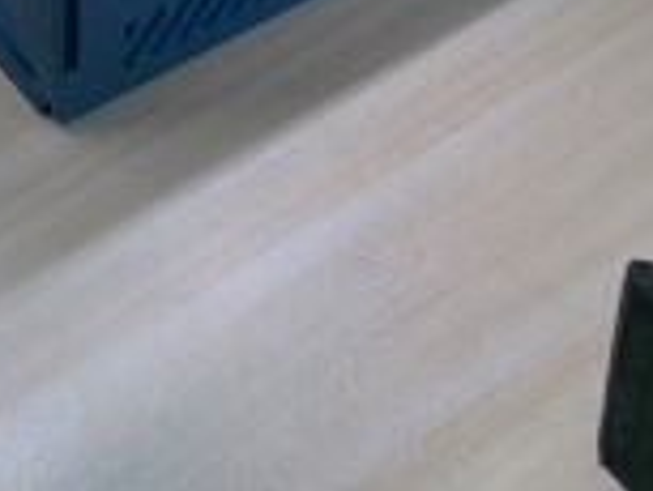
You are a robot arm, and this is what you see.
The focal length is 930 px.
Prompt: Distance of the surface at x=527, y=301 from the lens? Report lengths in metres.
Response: Roughly 0.176 m from the viewpoint.

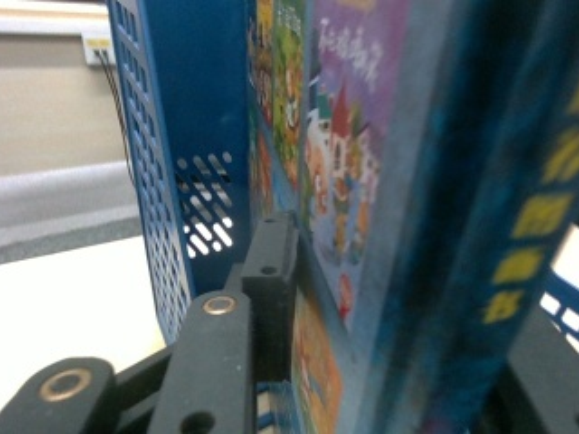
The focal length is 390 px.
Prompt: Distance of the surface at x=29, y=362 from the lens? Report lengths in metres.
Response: Roughly 0.285 m from the viewpoint.

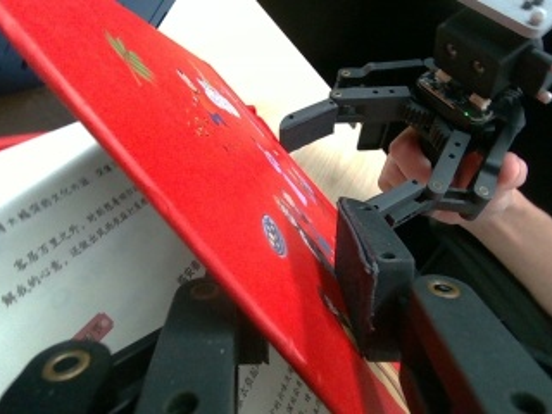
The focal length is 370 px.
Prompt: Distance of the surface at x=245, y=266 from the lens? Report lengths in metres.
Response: Roughly 0.066 m from the viewpoint.

